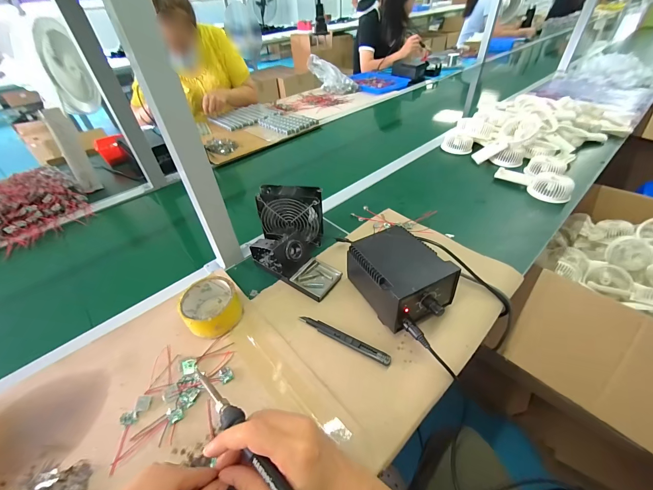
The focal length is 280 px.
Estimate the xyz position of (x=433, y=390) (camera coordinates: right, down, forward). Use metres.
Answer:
(0.139, 0.190, 0.367)

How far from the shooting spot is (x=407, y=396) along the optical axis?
36.3 cm

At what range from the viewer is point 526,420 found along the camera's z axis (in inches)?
33.93

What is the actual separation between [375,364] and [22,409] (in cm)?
47.1

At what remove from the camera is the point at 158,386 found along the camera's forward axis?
0.38 metres

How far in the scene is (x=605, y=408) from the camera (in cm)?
66.4

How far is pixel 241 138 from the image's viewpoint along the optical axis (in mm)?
1037

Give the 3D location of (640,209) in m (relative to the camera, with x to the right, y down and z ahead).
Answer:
(0.951, -0.108, 0.850)

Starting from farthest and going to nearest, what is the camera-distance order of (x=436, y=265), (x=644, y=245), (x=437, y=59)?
(x=437, y=59), (x=644, y=245), (x=436, y=265)

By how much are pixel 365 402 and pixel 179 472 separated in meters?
0.21

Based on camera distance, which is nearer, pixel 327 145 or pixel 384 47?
pixel 327 145

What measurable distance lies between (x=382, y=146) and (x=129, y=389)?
4.127 ft

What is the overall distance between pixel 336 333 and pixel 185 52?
50.72 inches

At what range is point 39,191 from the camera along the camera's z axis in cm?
72.2

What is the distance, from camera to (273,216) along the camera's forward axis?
543 mm

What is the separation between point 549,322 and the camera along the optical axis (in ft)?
1.94

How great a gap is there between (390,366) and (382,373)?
0.66 inches

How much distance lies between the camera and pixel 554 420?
80.0 cm

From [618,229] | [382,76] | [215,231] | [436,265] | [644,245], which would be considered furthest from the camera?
[382,76]

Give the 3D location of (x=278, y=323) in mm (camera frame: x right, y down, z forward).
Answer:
(-76, 126, 451)

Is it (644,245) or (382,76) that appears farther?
(382,76)

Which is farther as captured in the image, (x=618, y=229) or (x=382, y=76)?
(x=382, y=76)

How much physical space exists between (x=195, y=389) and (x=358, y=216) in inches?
17.99
